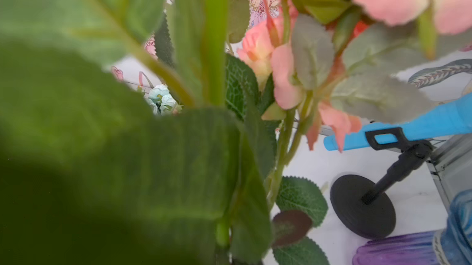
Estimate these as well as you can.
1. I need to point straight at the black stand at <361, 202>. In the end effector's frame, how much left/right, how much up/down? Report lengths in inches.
You'd move 10.6 inches to the right and 9.8 inches down.
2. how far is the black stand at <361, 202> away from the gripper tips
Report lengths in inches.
Something like 16.9 inches.
